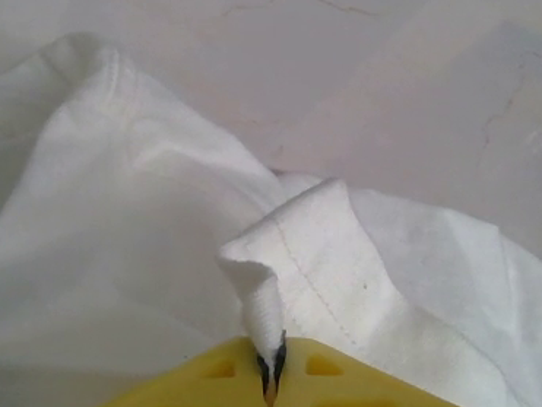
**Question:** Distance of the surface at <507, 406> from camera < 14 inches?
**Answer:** yes

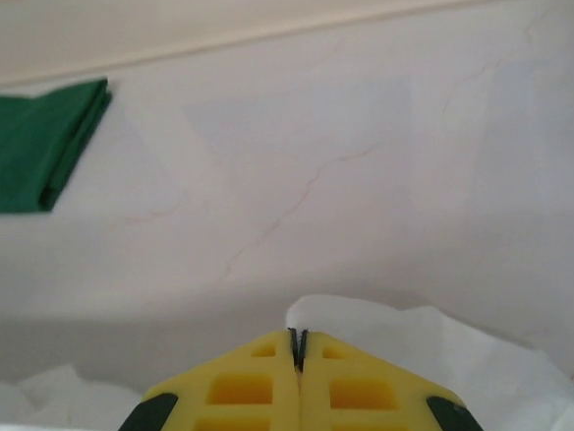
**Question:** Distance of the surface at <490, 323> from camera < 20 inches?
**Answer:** yes

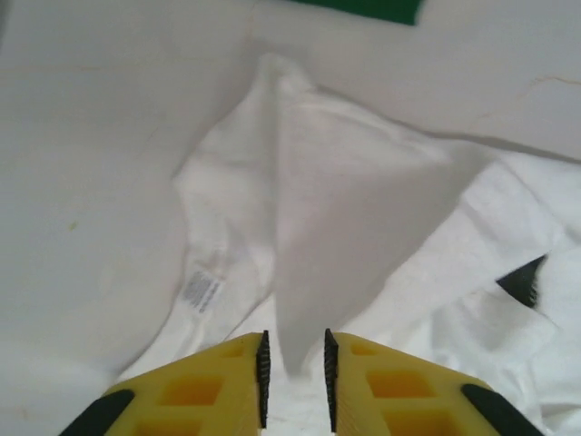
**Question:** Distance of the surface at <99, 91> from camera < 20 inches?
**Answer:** yes

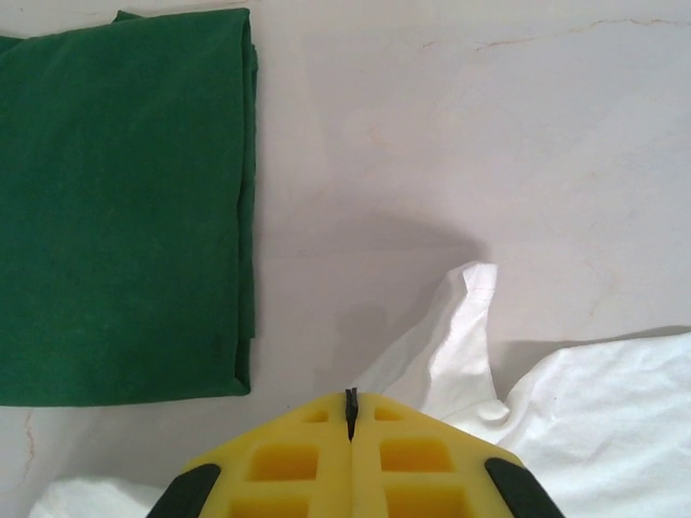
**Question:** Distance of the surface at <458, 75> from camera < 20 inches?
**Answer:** yes

